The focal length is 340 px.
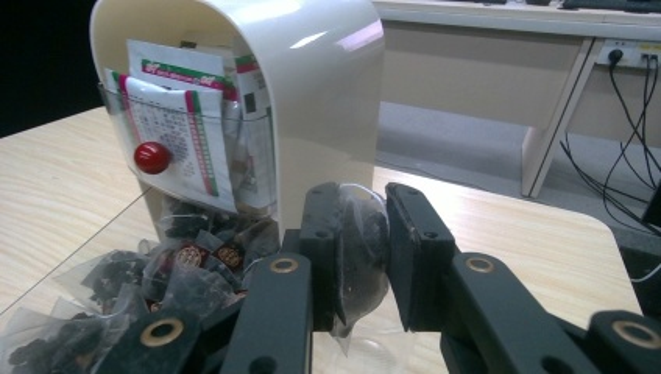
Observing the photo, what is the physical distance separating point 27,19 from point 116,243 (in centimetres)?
94.8

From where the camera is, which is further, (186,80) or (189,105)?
(186,80)

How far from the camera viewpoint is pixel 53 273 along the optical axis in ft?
0.650

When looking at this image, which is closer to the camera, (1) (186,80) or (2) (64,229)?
(1) (186,80)

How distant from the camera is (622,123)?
1.220 meters

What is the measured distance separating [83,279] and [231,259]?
3.63 inches

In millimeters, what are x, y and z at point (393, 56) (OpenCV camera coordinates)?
(264, -538, 1400)

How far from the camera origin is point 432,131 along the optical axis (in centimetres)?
196.2

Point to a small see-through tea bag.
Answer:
(360, 253)

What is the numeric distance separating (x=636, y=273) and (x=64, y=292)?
1.517 metres

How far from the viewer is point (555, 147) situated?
1332mm

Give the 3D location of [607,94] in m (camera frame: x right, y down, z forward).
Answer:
(0.986, -0.329, 1.196)

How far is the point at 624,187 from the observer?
1.543 meters

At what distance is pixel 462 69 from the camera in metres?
1.319

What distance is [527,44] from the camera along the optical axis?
1203mm

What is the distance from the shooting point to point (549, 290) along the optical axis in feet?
0.916

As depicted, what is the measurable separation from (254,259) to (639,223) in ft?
5.539

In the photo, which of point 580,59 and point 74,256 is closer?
point 74,256
